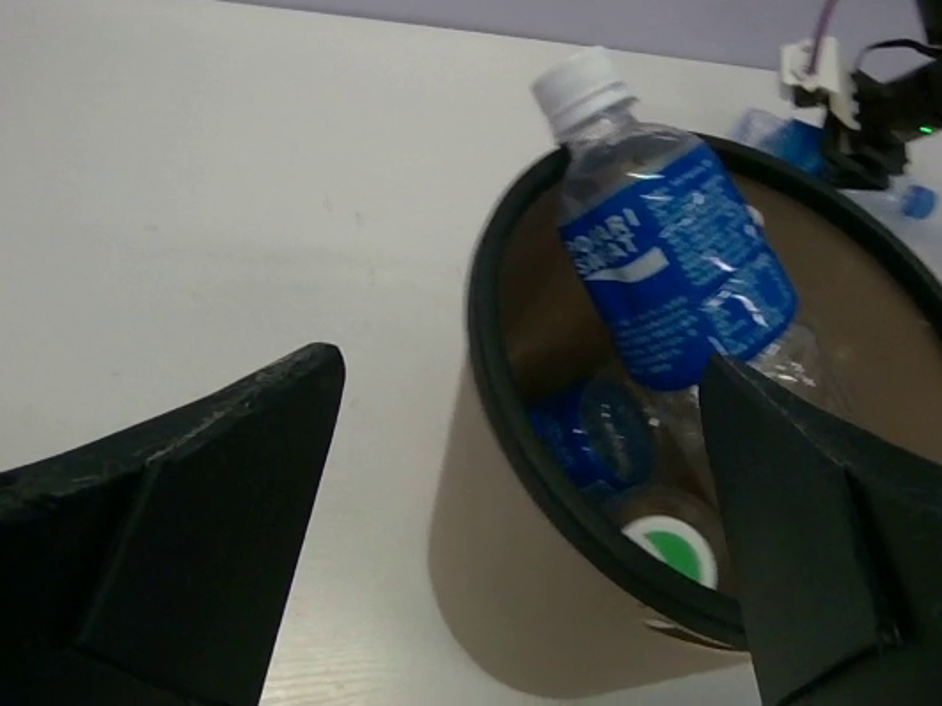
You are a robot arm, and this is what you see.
### From the bottle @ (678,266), which vertical direction in the image leads to the cap @ (579,86)? Say up or down.
up

### is the cap @ (579,86) narrow enough for a gripper opening of 0.047 meters?
yes

